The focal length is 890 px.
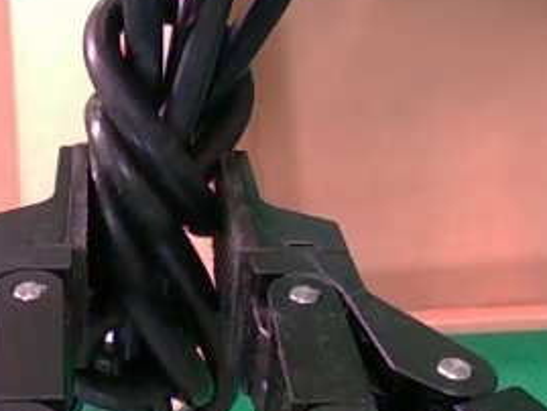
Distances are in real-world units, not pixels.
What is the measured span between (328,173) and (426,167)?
0.166 feet

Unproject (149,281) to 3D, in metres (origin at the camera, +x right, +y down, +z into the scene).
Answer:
(-0.021, 0.013, 0.147)

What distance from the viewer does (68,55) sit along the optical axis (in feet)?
1.777

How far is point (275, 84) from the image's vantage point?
1.646 ft

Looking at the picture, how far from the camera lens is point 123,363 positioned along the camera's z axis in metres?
0.153

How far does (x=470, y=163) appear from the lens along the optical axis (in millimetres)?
472

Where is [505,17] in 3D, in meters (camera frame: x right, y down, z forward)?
(0.112, -0.094, 0.466)

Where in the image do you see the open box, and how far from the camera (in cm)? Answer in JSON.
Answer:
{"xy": [460, 84], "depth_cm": 47.2}

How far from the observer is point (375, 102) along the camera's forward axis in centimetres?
48.5

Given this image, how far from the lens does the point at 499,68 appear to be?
1.534ft

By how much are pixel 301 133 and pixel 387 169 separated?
5.0 cm

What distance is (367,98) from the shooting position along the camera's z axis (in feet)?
1.597

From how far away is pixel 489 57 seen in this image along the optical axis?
0.469 m
